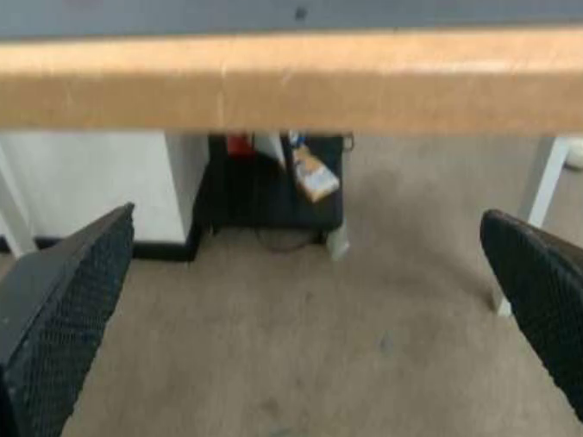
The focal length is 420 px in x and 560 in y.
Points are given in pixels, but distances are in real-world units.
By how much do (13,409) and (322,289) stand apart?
102.1 centimetres

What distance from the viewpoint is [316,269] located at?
1.116m

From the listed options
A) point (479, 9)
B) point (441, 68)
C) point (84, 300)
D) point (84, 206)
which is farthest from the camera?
point (84, 206)

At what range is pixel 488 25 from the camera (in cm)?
17.3

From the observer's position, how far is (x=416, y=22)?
17.8 centimetres

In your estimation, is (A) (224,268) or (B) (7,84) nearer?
(B) (7,84)

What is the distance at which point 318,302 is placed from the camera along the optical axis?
1.052 metres

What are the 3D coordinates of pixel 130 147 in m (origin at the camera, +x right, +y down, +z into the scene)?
(-0.403, -0.132, 1.025)

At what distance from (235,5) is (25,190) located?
114.2 cm

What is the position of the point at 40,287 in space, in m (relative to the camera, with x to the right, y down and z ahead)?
(-0.050, 0.010, 0.081)

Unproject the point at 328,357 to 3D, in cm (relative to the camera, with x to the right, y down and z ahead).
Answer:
(8.0, 23.4, 95.9)

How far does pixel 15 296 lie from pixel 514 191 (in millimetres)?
1423

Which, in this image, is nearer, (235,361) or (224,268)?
(235,361)

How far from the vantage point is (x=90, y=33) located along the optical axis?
191 millimetres

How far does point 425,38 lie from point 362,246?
1.012m

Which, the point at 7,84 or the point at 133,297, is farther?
the point at 133,297

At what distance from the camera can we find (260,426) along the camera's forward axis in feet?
2.842

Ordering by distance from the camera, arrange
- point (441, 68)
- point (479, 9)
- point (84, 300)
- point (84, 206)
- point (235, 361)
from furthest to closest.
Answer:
point (84, 206) → point (235, 361) → point (479, 9) → point (441, 68) → point (84, 300)

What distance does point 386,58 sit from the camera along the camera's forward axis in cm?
16.1

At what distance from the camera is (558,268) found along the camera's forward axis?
0.305 ft

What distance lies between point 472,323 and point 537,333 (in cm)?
99.8

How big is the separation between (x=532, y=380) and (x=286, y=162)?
2.378 feet

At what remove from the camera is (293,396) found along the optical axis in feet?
2.960
